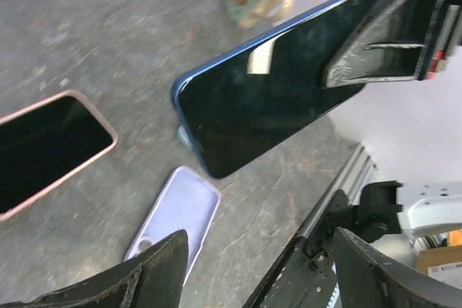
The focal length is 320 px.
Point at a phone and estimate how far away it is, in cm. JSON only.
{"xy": [57, 135], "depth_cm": 32.6}
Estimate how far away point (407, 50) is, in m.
0.228
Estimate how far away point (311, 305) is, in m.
0.520
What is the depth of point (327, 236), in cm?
59.0
